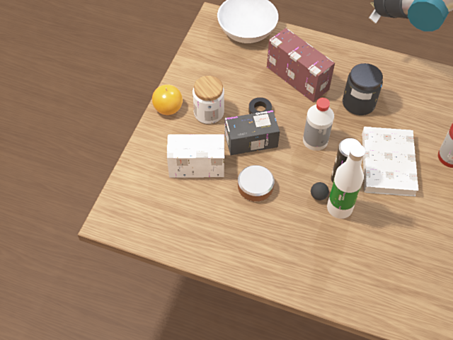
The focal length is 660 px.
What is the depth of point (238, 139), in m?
1.564
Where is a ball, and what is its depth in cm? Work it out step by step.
Position in the image: (319, 190)
Opposite edges: (319, 182), (319, 200)
Size in the image = 200 - 182 = 18 px
Real size ≈ 4.1 cm
Distance = focal length × real size / size in the image = 660 × 4.1 / 18 = 150.3 cm
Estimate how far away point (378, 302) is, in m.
1.410
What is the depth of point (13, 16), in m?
2.735
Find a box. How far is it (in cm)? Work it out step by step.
Position in the image: (299, 64)
Opposite edges: (269, 41), (329, 86)
Size in the image = √((329 - 269)² + (86 - 41)²) = 75 px
Real size ≈ 19.5 cm
Distance = focal length × real size / size in the image = 660 × 19.5 / 75 = 171.6 cm
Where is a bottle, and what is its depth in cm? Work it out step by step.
Position in the image: (318, 125)
Opposite edges: (305, 121), (331, 126)
Size in the image = √((331 - 305)² + (126 - 121)²) = 26 px
Real size ≈ 6.1 cm
Distance = focal length × real size / size in the image = 660 × 6.1 / 26 = 154.8 cm
